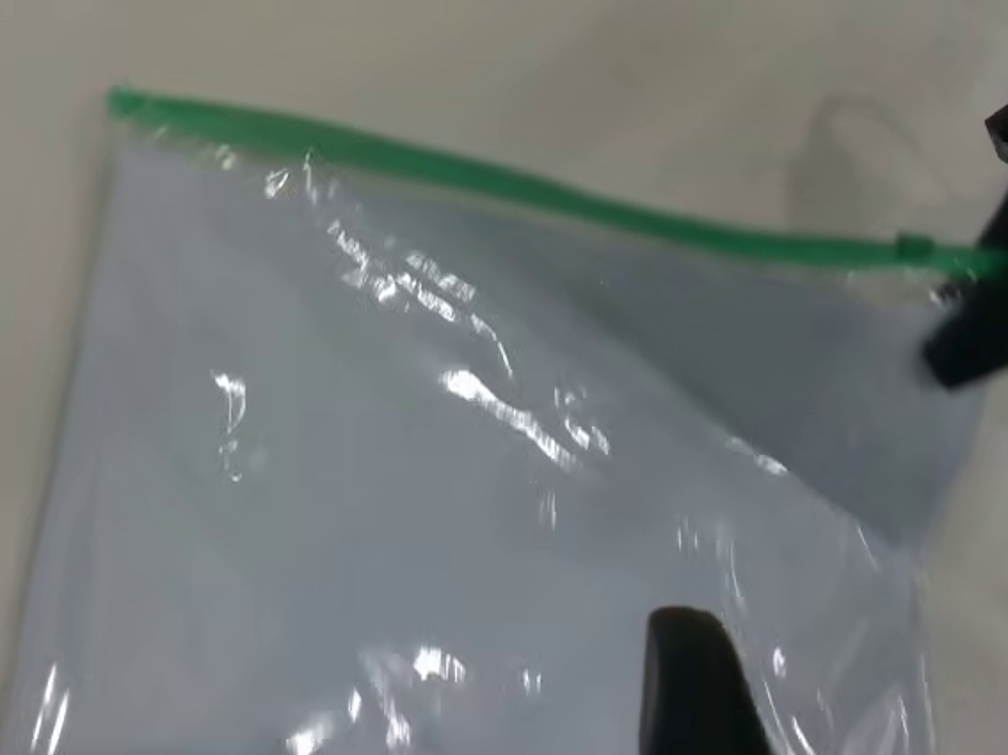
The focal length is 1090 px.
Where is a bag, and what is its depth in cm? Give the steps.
Location: (434, 533)
Edge pixels: (52, 478), (920, 559)
Apparent size = √((920 - 52)² + (559 - 478)²) = 872 px
Physical size ≈ 30.3 cm
Distance = focal length · physical size / apparent size = 1090 · 30.3 / 872 = 37.9 cm
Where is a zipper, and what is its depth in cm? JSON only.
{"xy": [523, 176], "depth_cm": 39.9}
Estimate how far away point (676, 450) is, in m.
0.396
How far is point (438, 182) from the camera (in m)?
0.396
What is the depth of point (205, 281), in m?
0.377
